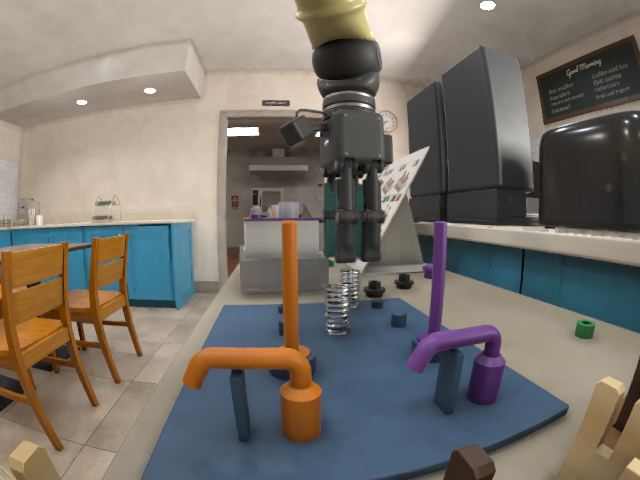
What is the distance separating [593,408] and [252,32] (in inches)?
131.09

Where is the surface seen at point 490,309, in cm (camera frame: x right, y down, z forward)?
(21.9, 8.9, 34.1)

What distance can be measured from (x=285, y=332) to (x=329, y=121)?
229 mm

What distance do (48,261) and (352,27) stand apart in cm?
133.0

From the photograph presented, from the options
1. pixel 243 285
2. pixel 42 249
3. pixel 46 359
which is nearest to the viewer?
pixel 243 285

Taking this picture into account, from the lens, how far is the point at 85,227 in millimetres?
2549

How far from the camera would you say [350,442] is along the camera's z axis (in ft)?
0.409

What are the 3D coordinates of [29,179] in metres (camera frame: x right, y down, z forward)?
(-4.242, -0.883, 2.934)

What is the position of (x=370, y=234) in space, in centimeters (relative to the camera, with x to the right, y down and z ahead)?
(5.4, -0.6, 32.3)

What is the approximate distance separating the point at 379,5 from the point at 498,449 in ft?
9.635

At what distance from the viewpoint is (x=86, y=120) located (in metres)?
3.044

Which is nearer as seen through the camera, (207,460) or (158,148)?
(207,460)

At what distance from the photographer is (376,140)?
0.308 meters

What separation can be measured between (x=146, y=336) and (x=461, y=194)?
2.352 m

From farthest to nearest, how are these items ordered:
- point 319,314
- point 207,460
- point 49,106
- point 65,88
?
point 49,106
point 65,88
point 319,314
point 207,460

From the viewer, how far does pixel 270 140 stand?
6388 millimetres

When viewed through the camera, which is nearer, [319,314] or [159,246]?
[319,314]

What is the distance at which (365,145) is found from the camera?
30.6 cm

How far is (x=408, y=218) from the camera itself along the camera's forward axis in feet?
2.236

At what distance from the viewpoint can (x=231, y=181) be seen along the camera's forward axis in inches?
292.86

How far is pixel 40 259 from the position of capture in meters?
0.829

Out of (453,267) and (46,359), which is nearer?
(453,267)

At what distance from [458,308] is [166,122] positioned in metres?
3.889
